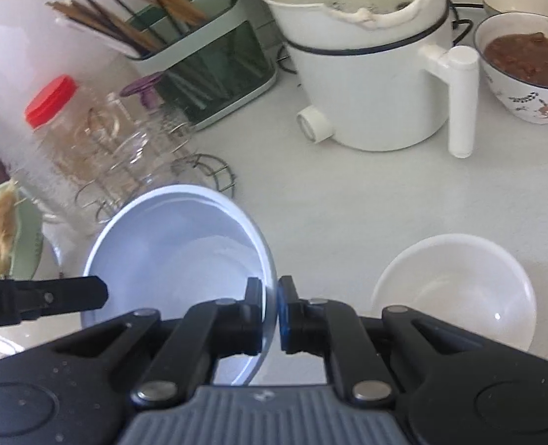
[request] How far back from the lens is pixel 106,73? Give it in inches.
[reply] 17.1
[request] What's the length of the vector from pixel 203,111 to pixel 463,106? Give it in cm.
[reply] 34.1
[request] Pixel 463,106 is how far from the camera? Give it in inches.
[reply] 10.2
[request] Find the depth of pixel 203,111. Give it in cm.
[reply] 47.9
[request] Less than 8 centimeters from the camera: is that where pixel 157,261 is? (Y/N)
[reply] N
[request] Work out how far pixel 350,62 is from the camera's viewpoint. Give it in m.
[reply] 0.274
